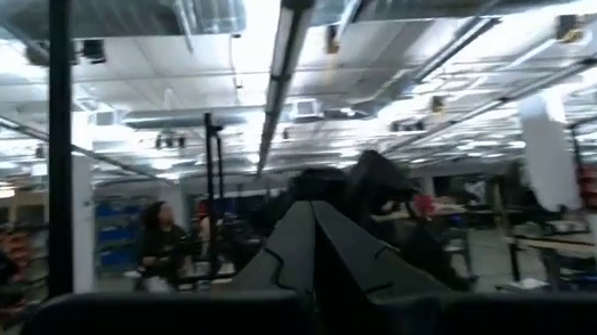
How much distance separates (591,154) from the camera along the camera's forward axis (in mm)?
4209

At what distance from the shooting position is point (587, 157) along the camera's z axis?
13.832 ft

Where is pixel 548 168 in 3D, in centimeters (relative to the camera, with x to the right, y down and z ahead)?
(286.1, 0.4, 440.9)

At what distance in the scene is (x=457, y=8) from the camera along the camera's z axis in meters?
2.888

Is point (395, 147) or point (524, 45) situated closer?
point (524, 45)

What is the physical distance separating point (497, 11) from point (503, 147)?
306.6 cm

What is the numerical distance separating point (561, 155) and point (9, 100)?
628.0 centimetres

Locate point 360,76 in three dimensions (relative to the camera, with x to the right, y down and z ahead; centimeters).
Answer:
(76.0, -113.3, 464.9)

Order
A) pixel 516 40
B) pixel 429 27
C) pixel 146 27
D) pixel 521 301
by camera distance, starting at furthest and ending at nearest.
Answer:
pixel 516 40 > pixel 429 27 > pixel 146 27 > pixel 521 301

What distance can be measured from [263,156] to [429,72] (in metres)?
2.549

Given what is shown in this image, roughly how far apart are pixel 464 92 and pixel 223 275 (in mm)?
4459

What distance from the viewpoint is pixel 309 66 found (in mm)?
4231

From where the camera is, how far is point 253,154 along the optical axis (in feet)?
18.182

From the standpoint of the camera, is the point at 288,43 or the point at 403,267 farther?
the point at 288,43

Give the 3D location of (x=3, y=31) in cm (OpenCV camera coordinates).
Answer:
(-213.8, -99.0, 251.8)

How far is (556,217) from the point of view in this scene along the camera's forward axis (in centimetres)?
339.9

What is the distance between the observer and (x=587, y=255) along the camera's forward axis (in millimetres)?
2912

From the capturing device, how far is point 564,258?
126.05 inches

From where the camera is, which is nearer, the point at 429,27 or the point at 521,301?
the point at 521,301

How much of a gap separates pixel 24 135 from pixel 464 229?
19.404ft

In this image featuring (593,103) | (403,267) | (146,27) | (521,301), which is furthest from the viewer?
(593,103)

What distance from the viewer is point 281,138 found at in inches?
219.15

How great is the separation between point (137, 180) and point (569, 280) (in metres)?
5.411
